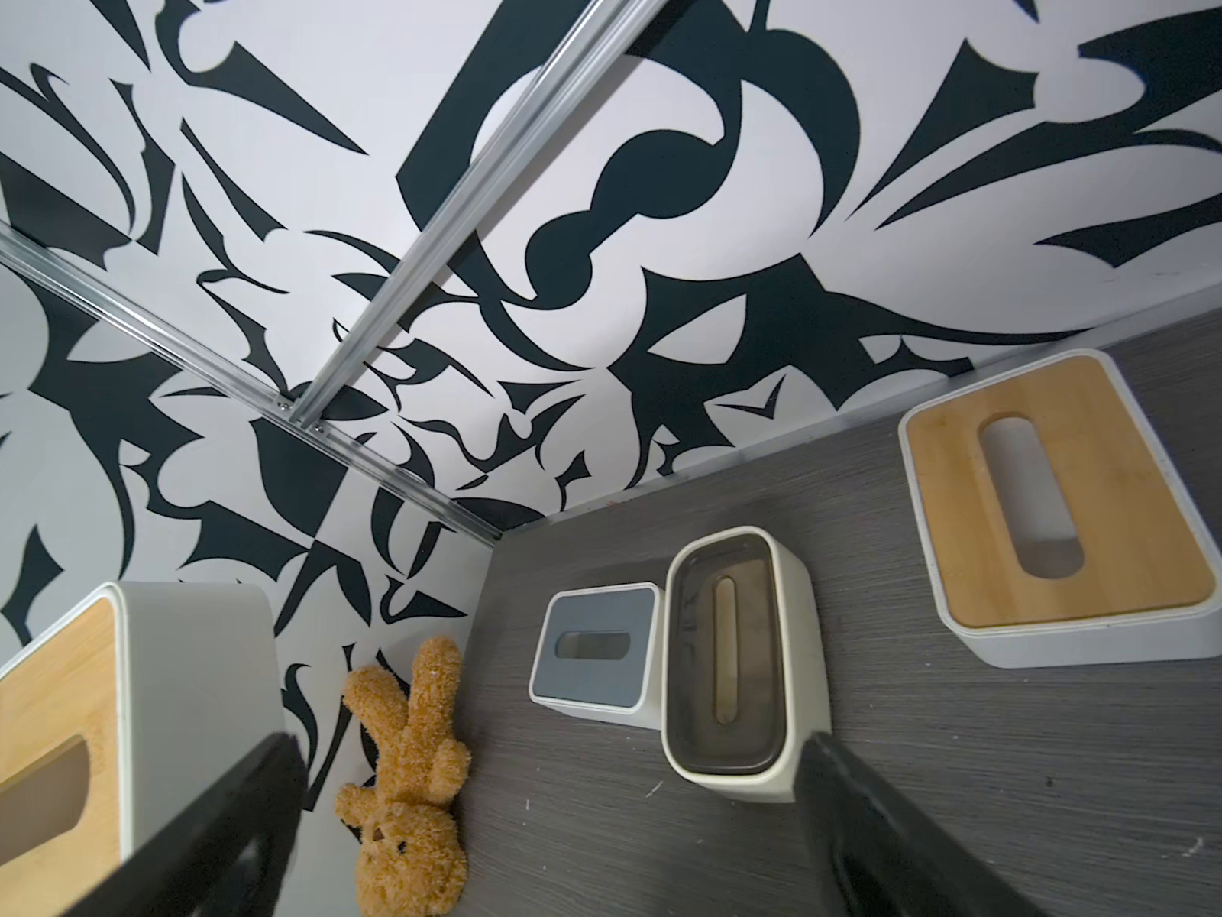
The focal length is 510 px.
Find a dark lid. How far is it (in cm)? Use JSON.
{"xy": [723, 676], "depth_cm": 42.4}
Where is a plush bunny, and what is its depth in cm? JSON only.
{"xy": [412, 861], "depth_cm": 61.7}
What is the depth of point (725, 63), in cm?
34.6
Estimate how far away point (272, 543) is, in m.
0.777
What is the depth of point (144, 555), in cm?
67.1
